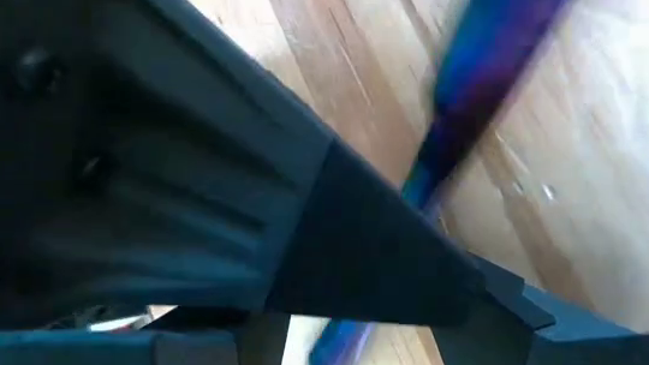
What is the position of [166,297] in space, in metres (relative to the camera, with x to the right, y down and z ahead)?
(-0.026, 0.019, 0.063)

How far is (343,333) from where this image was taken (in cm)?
14.7

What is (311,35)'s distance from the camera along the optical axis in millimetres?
126

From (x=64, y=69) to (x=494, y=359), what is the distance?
8.0cm

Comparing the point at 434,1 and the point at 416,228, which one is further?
the point at 434,1

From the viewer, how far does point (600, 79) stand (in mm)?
74

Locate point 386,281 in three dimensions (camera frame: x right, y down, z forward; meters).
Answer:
(0.011, 0.018, 0.071)

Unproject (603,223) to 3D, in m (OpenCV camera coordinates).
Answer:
(0.056, 0.008, 0.079)

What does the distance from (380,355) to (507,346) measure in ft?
0.260

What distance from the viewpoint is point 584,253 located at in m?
0.082

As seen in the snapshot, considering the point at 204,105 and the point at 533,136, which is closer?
the point at 204,105

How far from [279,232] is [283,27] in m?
0.093

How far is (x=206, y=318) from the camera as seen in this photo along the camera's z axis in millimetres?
61

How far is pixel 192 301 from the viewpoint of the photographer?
6.4cm

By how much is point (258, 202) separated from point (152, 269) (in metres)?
0.020

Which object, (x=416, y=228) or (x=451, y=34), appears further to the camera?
(x=451, y=34)

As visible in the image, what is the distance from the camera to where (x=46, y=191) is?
5.3cm

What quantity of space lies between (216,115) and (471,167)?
0.064 metres

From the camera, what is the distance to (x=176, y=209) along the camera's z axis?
0.063 m

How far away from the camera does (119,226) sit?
6.1 centimetres

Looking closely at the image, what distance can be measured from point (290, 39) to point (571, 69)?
3.45 inches
